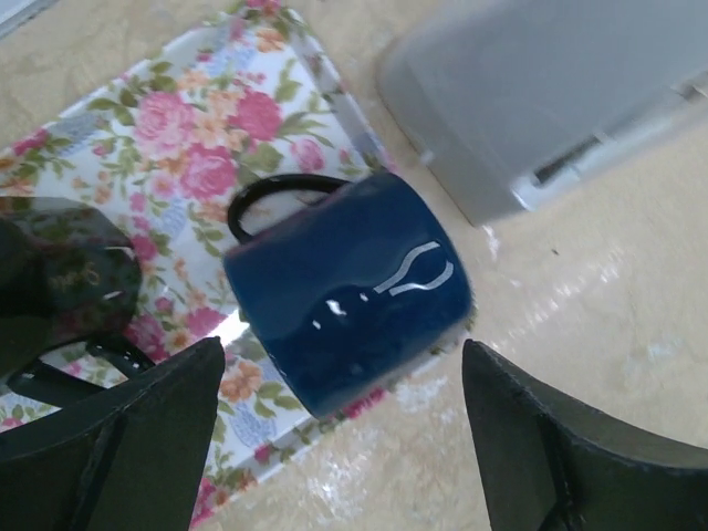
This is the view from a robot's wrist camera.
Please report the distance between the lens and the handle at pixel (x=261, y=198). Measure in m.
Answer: Approximately 0.261 metres.
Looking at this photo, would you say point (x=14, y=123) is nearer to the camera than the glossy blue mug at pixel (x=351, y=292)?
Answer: Nope.
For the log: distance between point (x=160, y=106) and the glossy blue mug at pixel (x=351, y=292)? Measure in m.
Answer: Approximately 0.154 metres.
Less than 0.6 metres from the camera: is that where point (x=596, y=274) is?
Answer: Yep.
